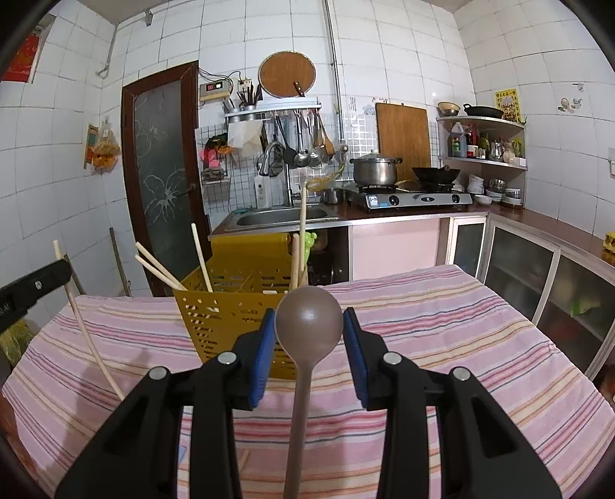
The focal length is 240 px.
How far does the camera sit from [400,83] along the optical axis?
1333 mm

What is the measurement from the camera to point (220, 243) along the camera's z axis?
29.6cm

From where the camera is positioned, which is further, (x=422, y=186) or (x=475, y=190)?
(x=475, y=190)

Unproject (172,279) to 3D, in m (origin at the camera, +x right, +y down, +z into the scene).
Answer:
(-0.158, 0.032, 0.243)

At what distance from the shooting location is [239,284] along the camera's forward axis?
314 millimetres

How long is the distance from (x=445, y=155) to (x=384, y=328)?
69.87 inches

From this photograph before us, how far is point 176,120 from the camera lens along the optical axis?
4.103 feet

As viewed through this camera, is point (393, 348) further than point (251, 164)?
No

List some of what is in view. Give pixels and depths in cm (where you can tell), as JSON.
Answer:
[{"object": "wooden cutting board", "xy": [402, 140], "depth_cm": 146.5}, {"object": "corner shelf", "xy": [484, 161], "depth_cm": 123.7}, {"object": "dark door", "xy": [161, 173], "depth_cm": 136.4}, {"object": "steel sink", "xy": [282, 217]}, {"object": "lidded steel pot", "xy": [374, 171], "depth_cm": 113.6}, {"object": "black wok", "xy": [436, 173], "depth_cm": 118.3}]

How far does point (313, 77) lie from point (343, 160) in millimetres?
625

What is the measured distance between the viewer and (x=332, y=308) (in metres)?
0.12

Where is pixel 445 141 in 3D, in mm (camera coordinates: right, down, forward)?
(1091, -877, 1499)

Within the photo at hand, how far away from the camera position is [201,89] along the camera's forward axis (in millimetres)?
1168

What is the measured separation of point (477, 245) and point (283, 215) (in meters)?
1.19

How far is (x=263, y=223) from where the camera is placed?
1.12 meters

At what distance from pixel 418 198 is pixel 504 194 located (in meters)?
0.97

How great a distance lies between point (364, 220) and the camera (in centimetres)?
101.6

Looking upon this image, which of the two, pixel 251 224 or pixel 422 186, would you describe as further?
pixel 422 186
